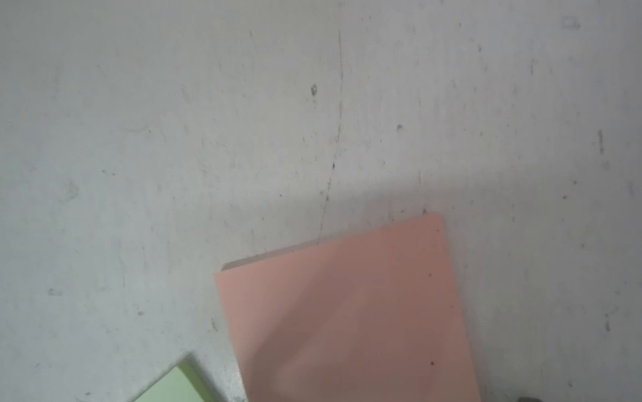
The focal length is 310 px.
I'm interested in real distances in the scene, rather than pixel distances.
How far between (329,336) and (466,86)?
8.3cm

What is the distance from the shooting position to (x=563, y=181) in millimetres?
86

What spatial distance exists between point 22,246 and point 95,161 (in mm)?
43

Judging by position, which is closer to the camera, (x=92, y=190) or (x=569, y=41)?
(x=569, y=41)

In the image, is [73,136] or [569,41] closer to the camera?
[569,41]

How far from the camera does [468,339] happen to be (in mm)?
88

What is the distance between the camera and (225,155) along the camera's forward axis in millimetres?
105

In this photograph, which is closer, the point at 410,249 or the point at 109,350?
the point at 410,249

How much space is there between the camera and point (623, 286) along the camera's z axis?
0.082 meters

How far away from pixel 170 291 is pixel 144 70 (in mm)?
70

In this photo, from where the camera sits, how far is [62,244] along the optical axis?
11.6cm

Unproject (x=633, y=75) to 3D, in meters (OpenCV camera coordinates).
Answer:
(0.087, -0.032, 0.083)

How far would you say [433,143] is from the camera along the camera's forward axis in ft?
0.304

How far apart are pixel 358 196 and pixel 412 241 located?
0.070 ft

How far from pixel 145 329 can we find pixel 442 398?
10.4 cm

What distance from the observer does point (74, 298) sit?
0.116 metres

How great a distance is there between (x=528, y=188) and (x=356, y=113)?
2.16 inches

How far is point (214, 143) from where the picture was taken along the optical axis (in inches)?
4.17

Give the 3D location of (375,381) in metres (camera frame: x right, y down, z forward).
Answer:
(0.018, 0.055, 0.093)

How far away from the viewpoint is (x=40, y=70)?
0.388ft

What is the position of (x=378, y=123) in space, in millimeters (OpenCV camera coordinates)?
(18, -22, 96)
